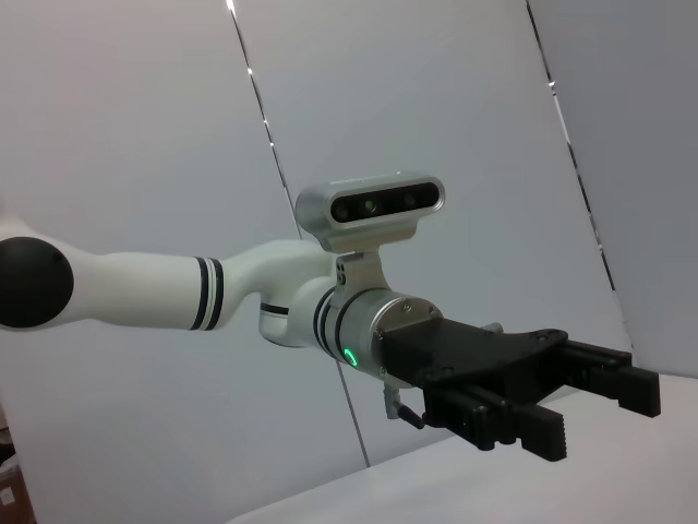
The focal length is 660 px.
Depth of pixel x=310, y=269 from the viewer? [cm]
55.1 cm.
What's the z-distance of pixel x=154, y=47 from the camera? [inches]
33.2 in.
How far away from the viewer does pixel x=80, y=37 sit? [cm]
82.5 cm.
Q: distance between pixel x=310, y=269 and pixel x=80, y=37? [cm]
49.8 cm.
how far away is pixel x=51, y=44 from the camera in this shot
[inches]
32.2 in.
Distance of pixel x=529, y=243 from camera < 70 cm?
No.
